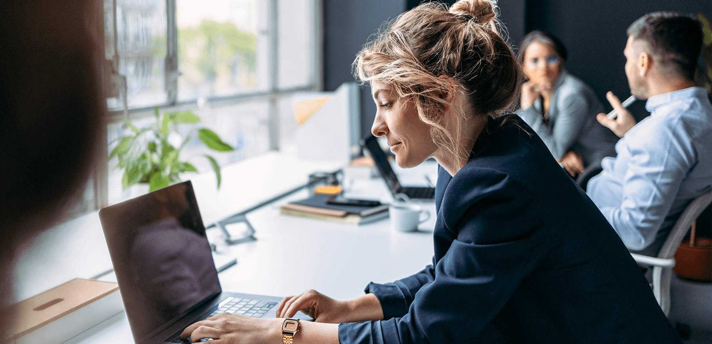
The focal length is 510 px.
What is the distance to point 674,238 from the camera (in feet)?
5.43

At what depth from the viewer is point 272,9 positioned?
3.63m

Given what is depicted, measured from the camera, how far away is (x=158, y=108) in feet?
5.97

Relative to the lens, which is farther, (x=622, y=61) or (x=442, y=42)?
(x=622, y=61)

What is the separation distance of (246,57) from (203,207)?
2.32 meters

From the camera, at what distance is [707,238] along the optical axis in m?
3.08

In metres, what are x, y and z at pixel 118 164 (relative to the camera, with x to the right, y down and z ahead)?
(-0.76, -0.02, 1.63)

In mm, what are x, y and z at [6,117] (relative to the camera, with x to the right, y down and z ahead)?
(-753, -116, 1093)

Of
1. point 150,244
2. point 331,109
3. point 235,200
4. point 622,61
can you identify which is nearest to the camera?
point 150,244

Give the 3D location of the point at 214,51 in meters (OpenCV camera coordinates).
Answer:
(-1.84, -1.57, 6.62)

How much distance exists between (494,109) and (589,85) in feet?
10.4

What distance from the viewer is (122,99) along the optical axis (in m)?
1.71

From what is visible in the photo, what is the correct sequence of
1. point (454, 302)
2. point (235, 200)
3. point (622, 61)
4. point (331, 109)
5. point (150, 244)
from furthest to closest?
point (622, 61), point (331, 109), point (235, 200), point (150, 244), point (454, 302)

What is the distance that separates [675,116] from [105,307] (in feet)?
5.87

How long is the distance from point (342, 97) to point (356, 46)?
1.48 m

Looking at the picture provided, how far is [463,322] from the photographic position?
0.81 m

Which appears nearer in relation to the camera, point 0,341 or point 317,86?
point 0,341

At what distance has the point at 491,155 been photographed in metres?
0.85

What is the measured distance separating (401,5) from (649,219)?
2.68 m

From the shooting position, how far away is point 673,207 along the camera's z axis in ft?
5.55

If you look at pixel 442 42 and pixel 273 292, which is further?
pixel 273 292

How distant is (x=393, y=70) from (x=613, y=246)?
0.50 meters

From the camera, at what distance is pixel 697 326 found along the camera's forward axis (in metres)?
2.22
